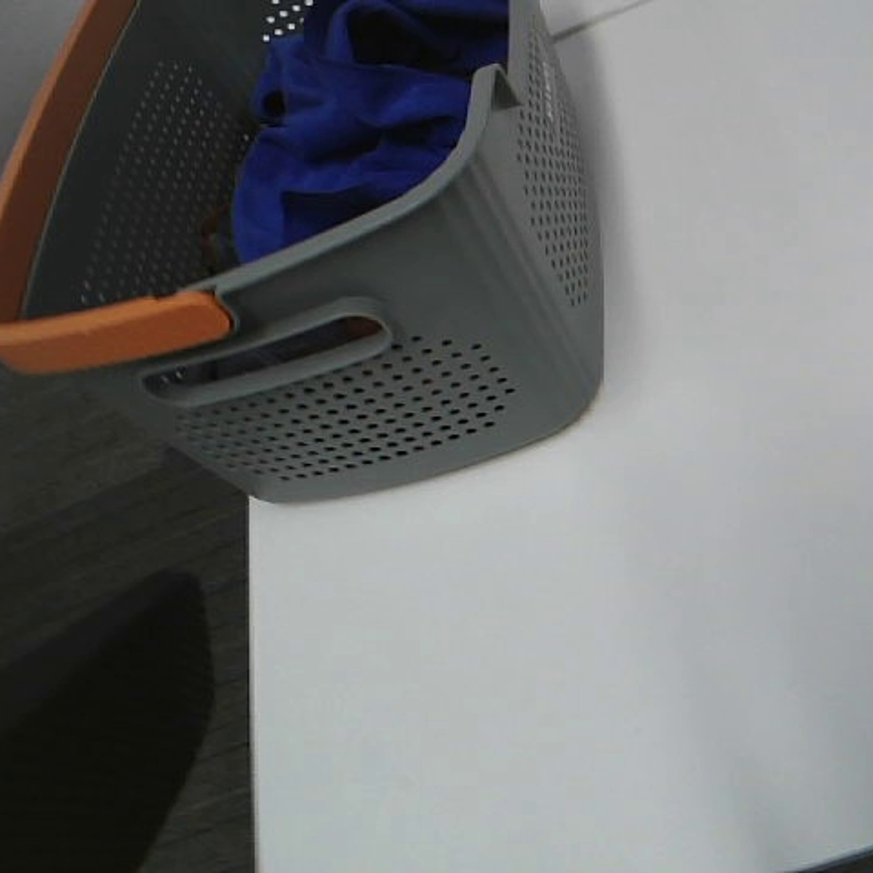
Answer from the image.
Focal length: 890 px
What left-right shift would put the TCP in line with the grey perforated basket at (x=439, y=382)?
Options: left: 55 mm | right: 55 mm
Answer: left: 55 mm
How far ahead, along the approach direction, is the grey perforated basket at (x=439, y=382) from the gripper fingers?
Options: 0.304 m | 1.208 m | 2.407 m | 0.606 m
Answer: 0.304 m
